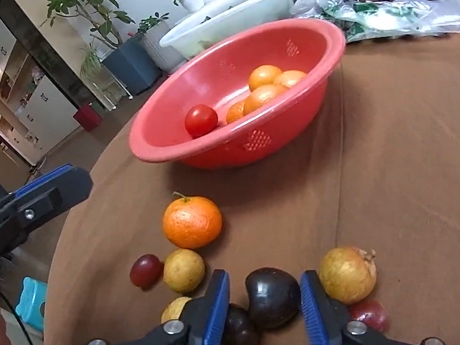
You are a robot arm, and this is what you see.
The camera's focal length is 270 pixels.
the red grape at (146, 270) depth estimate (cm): 17
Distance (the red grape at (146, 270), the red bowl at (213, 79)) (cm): 21
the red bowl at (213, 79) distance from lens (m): 0.27
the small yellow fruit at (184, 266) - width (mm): 25
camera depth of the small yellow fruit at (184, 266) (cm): 15
